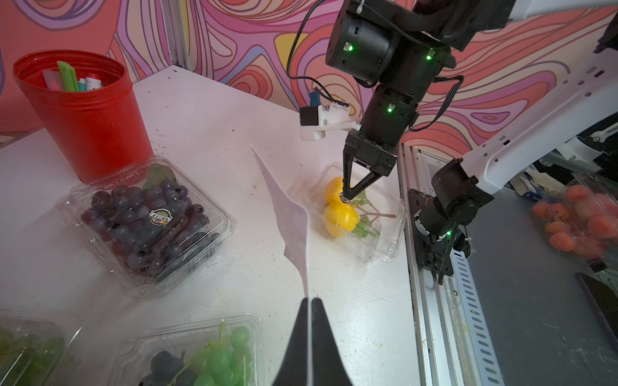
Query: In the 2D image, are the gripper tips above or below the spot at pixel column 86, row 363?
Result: above
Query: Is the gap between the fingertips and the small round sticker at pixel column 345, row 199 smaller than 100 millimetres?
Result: no
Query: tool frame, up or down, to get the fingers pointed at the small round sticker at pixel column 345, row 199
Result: down
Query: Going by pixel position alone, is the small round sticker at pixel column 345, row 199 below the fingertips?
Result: no
